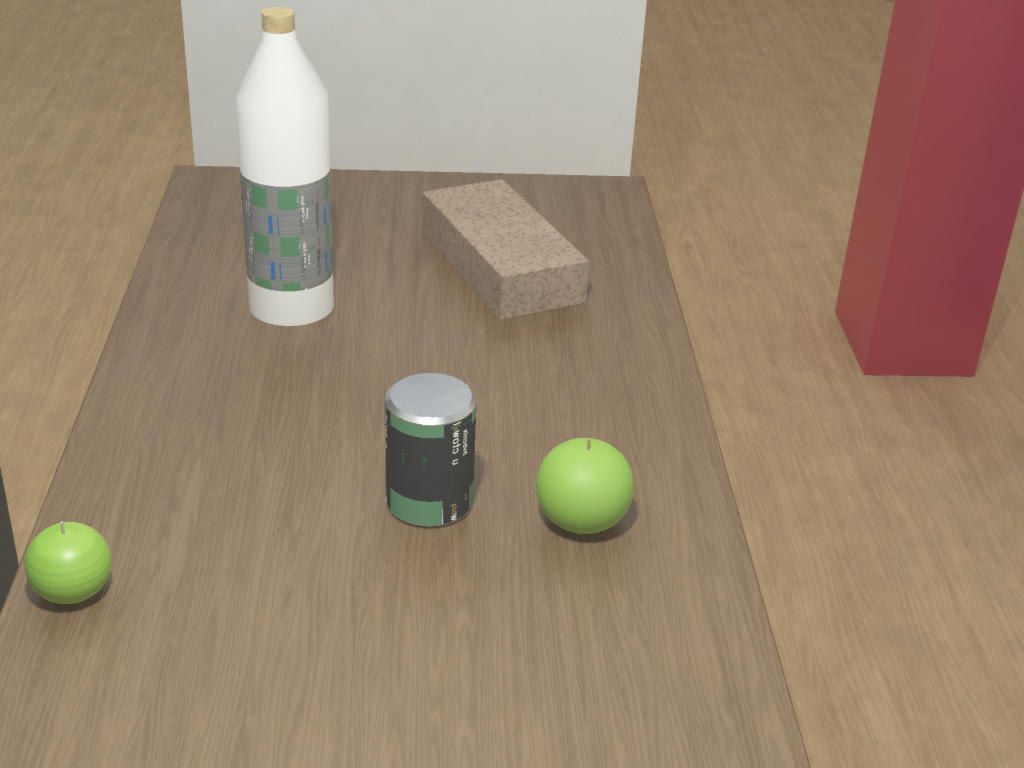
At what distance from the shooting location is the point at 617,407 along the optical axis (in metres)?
1.334

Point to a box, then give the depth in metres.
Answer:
(504,249), 1.484 metres

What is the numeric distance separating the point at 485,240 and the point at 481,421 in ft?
0.889

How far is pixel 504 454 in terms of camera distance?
1.262 metres

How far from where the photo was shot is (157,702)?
992mm

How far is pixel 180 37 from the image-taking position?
4059mm

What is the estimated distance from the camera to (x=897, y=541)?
7.377 ft

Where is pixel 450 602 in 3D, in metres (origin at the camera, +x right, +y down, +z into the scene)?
(-0.048, 0.170, 1.093)

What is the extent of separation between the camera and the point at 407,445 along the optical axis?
112.5 cm

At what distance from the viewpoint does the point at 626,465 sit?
115.2 centimetres

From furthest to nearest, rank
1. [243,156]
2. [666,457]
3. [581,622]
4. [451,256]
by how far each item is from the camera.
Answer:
1. [451,256]
2. [243,156]
3. [666,457]
4. [581,622]

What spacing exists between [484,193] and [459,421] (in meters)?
0.539

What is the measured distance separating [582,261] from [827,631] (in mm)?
863

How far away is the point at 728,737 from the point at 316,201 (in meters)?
0.670

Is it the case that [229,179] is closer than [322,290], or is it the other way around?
[322,290]

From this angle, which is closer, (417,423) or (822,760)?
(417,423)

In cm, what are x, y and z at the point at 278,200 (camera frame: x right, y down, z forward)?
(-22.5, -17.7, 135.7)

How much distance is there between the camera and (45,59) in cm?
386.5
